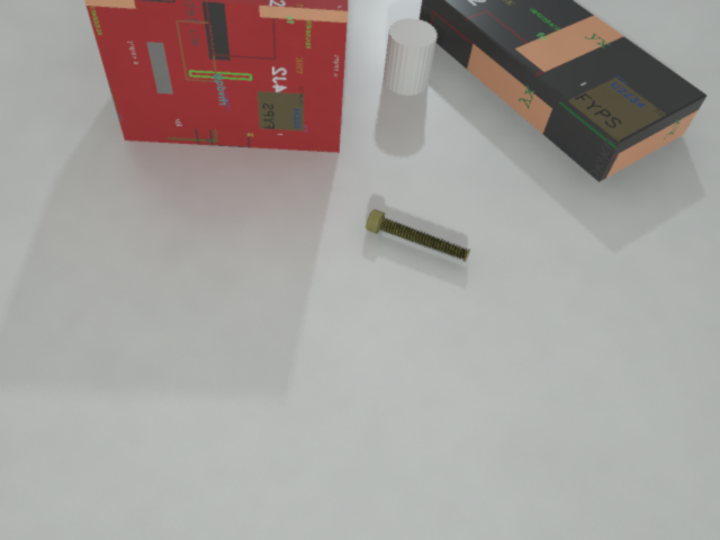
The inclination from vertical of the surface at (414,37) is 90°.
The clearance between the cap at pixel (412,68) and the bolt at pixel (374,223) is 3 in.
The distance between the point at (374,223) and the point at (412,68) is 4 in.
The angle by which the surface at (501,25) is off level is 0°.
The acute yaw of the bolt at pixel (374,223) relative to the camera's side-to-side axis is 23°.
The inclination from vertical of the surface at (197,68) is 0°.
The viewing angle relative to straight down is 36°.
